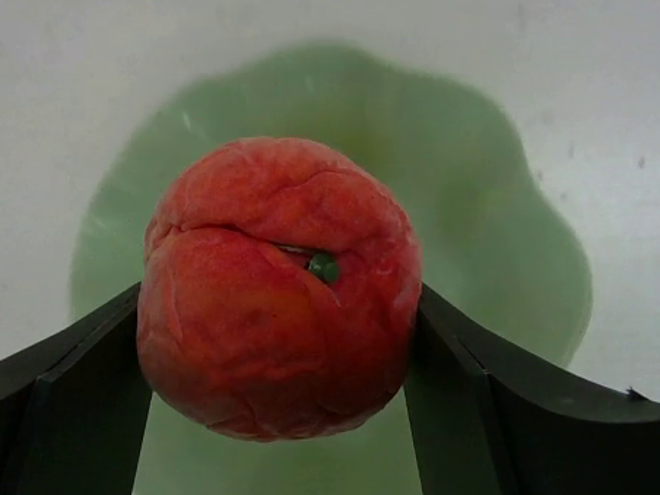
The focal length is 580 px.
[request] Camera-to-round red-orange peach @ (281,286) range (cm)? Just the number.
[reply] 10.5
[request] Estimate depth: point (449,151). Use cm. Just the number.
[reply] 25.0
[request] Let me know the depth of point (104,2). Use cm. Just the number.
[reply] 36.1
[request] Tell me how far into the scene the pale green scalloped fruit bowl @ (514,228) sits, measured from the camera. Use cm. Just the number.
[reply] 23.5
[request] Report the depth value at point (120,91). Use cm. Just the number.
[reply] 35.0
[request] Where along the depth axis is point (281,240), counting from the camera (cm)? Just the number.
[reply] 10.8
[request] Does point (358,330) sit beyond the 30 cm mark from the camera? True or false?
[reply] false
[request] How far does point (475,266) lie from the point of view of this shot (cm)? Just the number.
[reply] 26.6
